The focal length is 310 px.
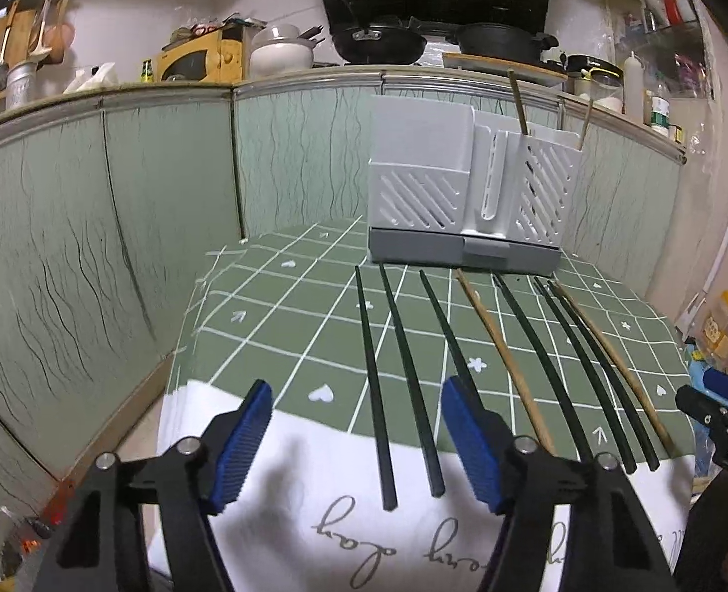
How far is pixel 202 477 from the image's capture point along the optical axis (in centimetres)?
5.9

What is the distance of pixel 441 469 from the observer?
0.138 metres

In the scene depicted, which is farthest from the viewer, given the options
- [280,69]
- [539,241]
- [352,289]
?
[280,69]

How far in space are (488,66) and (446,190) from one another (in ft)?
2.536

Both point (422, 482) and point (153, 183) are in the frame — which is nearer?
point (422, 482)

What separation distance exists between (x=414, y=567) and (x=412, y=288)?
23.5cm

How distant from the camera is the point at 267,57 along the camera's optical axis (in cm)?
62.7

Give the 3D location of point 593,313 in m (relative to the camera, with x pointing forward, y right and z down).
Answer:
(0.267, 0.252, 0.016)

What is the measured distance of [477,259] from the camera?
32.1 centimetres

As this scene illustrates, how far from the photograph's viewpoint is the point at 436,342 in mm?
225

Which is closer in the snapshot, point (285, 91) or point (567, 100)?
point (567, 100)

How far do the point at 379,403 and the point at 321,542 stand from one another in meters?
0.091

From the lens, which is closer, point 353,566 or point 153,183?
point 353,566

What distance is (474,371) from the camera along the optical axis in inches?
7.84

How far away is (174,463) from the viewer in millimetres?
59

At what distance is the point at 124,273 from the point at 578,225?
3.592ft

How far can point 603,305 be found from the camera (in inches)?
11.20

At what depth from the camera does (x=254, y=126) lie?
75.1cm

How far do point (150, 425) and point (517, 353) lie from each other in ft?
2.698

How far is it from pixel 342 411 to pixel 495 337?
0.437ft

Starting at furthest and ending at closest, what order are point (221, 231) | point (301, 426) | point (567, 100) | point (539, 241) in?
1. point (221, 231)
2. point (567, 100)
3. point (539, 241)
4. point (301, 426)

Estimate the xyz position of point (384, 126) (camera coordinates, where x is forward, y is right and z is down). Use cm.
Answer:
(28.4, 2.2, -17.6)

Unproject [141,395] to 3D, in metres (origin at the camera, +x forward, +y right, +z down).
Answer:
(0.592, -0.560, 0.245)
